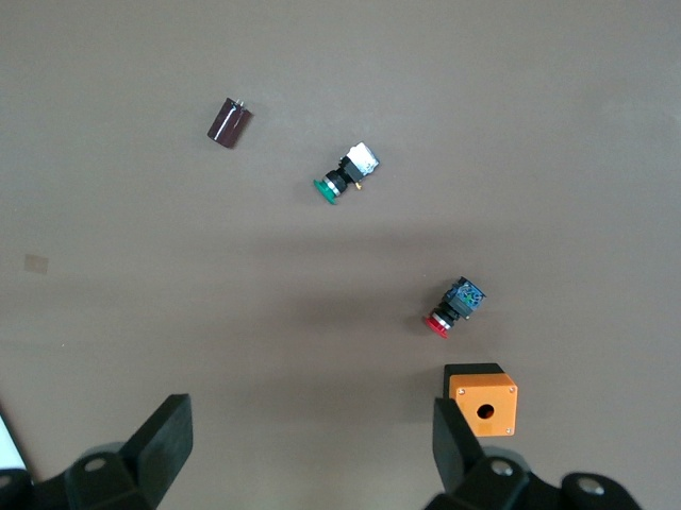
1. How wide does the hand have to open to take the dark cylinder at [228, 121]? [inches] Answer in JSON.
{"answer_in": 1.3}
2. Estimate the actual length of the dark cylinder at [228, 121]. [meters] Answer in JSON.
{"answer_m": 0.053}
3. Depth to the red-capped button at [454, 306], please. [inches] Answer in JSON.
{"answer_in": 20.6}
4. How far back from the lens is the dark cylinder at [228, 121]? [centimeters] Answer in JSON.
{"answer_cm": 47.6}
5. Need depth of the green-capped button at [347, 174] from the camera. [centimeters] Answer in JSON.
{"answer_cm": 49.0}
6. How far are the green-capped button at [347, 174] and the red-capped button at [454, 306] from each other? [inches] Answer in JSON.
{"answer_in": 8.4}
